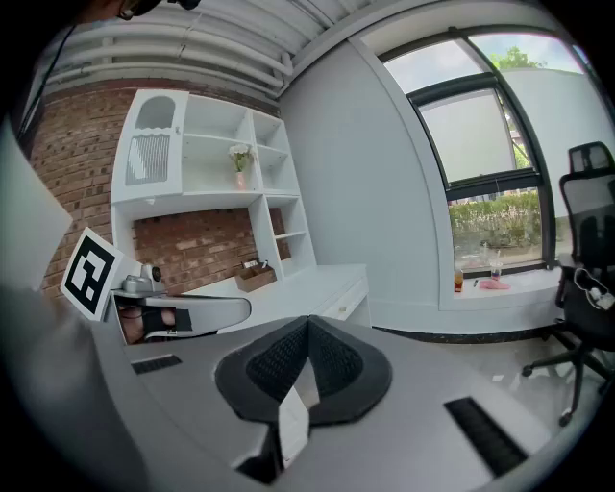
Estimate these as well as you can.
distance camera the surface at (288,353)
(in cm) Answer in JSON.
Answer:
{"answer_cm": 7.9}
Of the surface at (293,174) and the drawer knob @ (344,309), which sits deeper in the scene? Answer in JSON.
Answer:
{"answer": "surface at (293,174)"}
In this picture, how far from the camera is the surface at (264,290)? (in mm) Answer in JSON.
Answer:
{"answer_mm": 712}
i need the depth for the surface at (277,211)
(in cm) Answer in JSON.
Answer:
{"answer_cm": 118.7}
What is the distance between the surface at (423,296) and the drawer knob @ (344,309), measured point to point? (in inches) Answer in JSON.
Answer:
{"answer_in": 28.1}
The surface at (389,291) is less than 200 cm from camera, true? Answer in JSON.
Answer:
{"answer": true}
